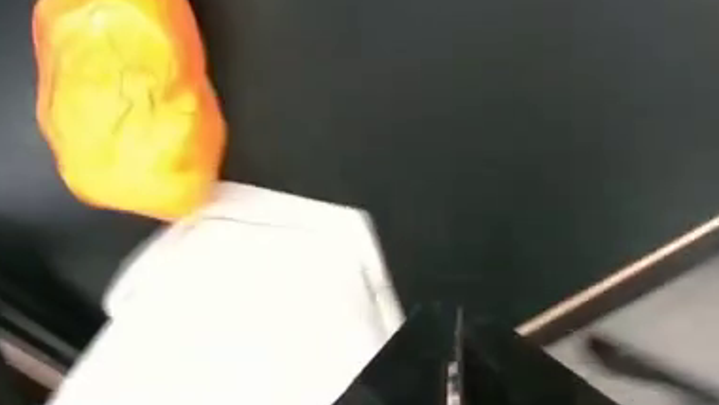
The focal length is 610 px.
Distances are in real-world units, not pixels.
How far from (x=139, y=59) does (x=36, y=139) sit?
0.10 m

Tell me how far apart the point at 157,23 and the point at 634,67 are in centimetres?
18.5

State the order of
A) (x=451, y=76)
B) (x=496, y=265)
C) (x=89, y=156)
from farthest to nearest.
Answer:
1. (x=496, y=265)
2. (x=451, y=76)
3. (x=89, y=156)

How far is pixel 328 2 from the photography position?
0.23 metres

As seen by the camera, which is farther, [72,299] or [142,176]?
[72,299]

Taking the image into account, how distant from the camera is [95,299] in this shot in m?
0.30

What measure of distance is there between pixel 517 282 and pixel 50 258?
22.5cm

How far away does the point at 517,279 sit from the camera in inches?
12.29

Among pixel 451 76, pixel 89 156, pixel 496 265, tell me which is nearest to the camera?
pixel 89 156

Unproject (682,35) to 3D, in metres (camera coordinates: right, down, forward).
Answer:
(0.131, -0.068, 0.242)

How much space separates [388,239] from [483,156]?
6.1cm

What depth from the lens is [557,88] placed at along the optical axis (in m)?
0.25

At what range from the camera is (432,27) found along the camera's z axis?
237mm

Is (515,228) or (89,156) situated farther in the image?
(515,228)

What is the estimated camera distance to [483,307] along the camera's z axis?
0.32 metres

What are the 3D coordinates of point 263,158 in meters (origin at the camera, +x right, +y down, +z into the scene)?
(-0.040, -0.019, 0.265)

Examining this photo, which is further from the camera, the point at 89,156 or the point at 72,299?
the point at 72,299

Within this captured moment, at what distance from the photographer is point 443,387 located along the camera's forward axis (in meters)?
0.07

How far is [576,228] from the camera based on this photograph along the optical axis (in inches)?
11.65

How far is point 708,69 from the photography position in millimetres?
251

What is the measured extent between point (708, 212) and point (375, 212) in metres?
0.17

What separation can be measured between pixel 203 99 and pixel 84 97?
3.5 cm

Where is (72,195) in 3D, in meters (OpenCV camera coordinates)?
(-0.122, -0.003, 0.270)
